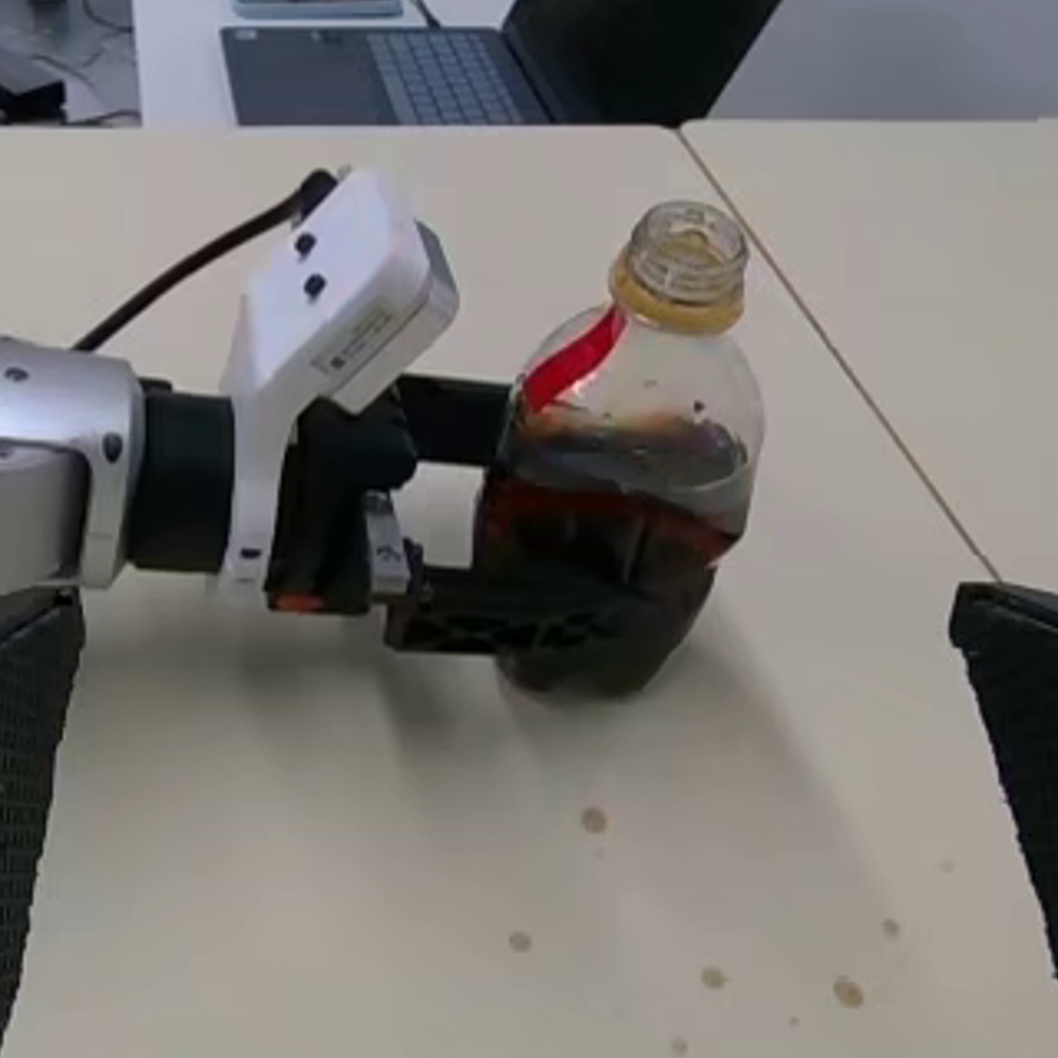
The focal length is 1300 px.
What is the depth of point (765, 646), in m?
0.387
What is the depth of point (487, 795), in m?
0.344
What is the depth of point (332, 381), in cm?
29.5
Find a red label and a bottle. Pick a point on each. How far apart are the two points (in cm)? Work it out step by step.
Red label: pixel (576, 362), depth: about 31.2 cm
Bottle: pixel (619, 477), depth: about 31.3 cm
Gap across the image: about 3.0 cm
Depth gap = 31.3 - 31.2 = 0.1 cm
Straight-line distance = sqrt(gap across the image^2 + depth gap^2) = sqrt(3.0^2 + 0.1^2) = 3.0 cm
